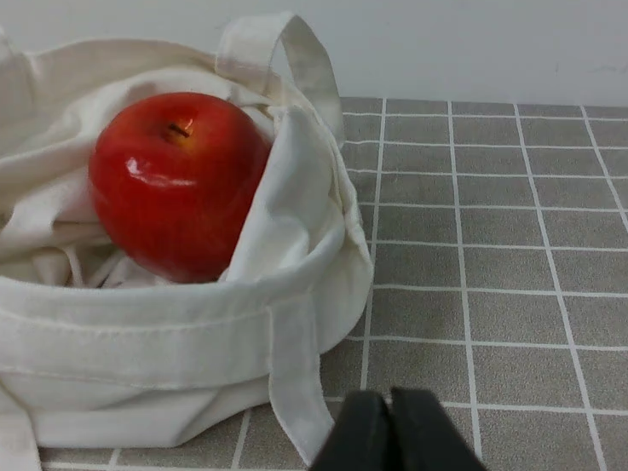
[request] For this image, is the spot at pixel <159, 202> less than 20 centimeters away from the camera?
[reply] no
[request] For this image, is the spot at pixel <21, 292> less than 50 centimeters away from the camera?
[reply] yes
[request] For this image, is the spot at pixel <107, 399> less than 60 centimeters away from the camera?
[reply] yes
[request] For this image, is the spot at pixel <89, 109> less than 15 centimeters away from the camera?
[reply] no
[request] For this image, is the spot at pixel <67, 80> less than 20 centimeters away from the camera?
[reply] no
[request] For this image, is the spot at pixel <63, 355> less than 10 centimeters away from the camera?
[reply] no
